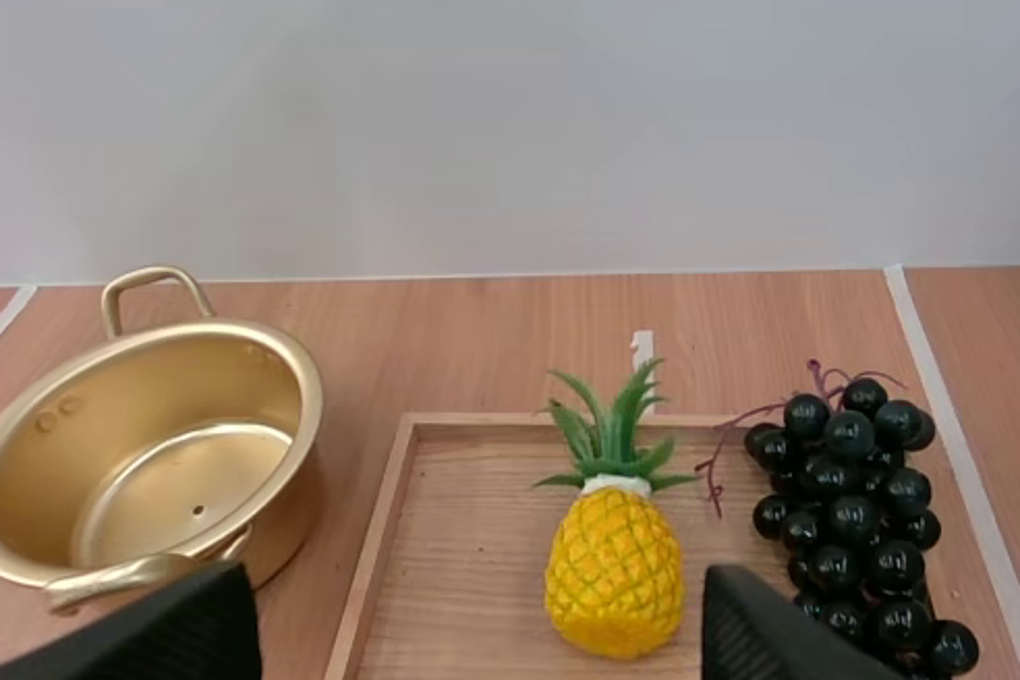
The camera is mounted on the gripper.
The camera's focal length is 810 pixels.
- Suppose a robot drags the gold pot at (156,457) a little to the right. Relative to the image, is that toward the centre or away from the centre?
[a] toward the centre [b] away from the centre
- [a] toward the centre
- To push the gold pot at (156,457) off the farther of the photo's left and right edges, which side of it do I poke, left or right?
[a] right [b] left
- [b] left
